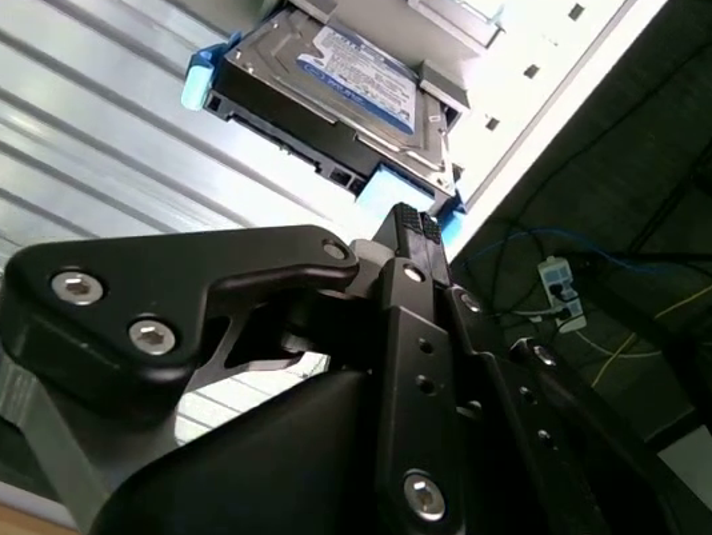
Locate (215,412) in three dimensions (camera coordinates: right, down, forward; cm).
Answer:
(-14.0, 14.5, 52.9)

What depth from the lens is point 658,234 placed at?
1246mm

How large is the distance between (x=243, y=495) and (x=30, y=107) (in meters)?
0.40

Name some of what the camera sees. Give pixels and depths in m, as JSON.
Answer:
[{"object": "disk", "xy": [339, 86], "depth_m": 0.227}, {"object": "holder", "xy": [438, 82], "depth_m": 0.307}]

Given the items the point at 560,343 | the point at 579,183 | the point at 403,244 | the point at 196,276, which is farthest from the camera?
the point at 560,343

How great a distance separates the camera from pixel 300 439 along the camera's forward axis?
73 mm

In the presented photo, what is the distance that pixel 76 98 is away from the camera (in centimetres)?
36.5

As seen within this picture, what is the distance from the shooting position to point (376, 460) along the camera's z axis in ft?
0.22

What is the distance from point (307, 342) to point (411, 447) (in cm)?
4.5

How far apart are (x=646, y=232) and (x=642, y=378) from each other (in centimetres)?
49.8

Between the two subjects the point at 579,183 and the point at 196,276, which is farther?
the point at 579,183

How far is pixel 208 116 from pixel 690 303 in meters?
1.40

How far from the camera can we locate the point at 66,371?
0.07 metres

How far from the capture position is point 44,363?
0.07 m

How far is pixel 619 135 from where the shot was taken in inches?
44.74

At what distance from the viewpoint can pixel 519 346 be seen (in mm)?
120

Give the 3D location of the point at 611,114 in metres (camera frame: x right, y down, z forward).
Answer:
(0.552, -0.332, 1.117)

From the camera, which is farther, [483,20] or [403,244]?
[483,20]
